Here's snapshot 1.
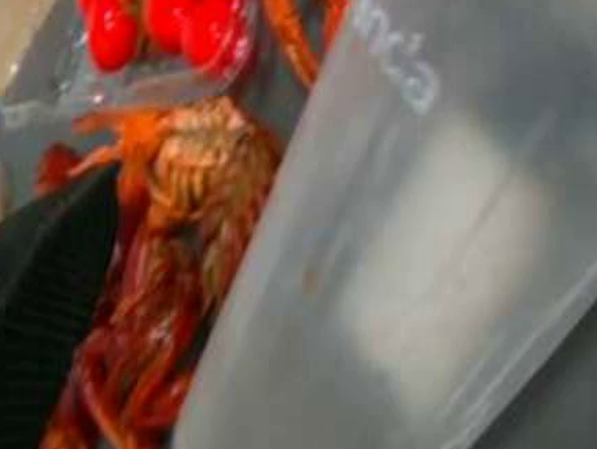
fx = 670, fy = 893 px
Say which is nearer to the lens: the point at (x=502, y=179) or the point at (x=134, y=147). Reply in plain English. That's the point at (x=502, y=179).
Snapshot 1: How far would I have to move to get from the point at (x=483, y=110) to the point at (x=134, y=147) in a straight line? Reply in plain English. It's about 19.3 centimetres.
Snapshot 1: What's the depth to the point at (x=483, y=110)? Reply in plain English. 12.3 centimetres.
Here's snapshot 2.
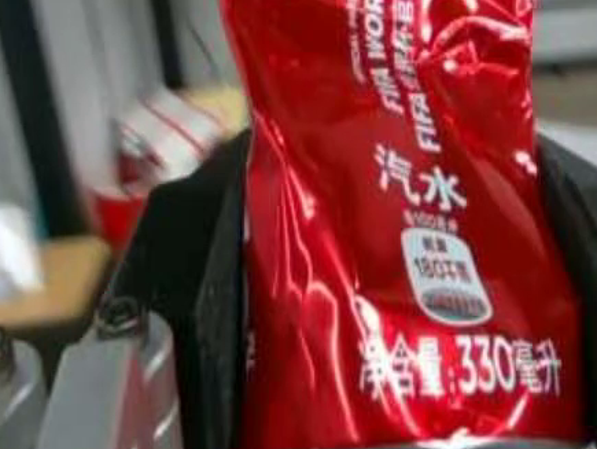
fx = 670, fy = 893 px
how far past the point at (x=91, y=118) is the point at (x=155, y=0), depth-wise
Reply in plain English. by 23.8 centimetres
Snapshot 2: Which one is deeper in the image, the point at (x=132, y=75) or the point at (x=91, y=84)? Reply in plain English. That would be the point at (x=132, y=75).
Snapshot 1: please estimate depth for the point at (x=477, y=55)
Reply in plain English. It's about 12.1 centimetres away.
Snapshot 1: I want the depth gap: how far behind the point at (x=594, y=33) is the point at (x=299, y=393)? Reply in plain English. Around 4.2 centimetres deeper.
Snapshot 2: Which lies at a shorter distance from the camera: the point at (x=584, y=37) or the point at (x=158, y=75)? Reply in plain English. That would be the point at (x=158, y=75).
